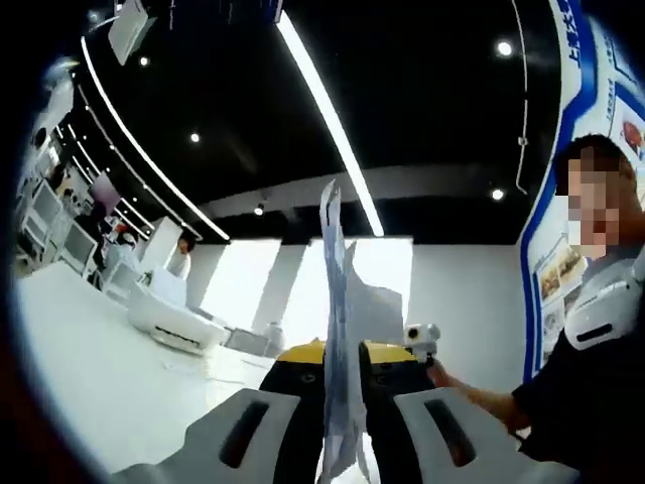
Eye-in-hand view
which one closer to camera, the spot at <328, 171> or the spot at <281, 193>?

That's the spot at <328, 171>.

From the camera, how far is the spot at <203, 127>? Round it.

Looks like 2.2 m.

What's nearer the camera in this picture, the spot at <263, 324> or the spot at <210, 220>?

The spot at <263, 324>.

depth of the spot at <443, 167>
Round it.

2.1 m.

